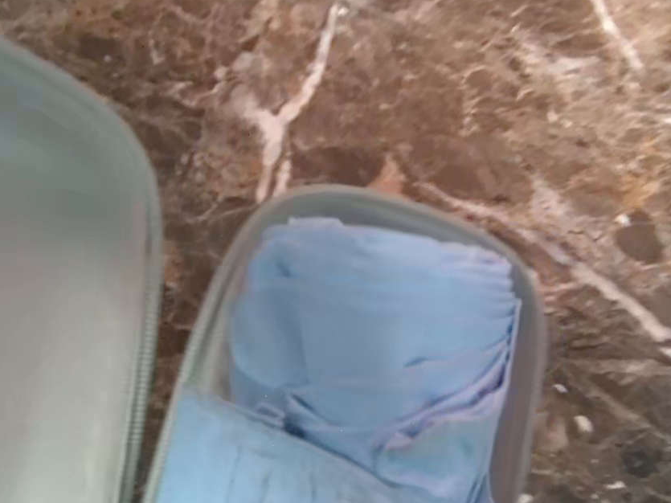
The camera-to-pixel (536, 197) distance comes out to 0.180m.
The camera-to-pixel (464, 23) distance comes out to 0.199m.
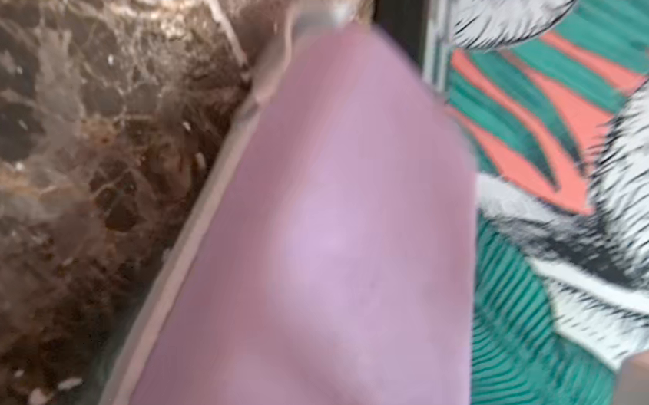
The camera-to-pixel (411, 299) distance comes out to 0.142m.
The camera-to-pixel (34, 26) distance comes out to 0.087m.
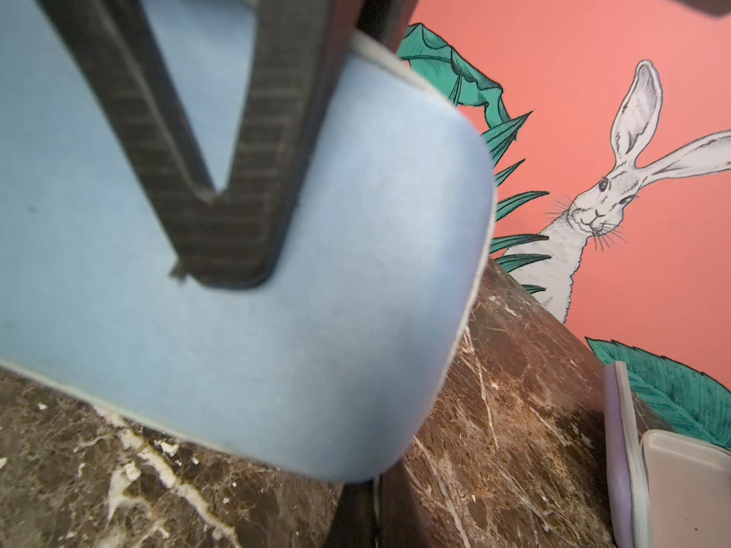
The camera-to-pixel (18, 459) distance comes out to 0.139m.
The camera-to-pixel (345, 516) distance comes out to 0.064m.
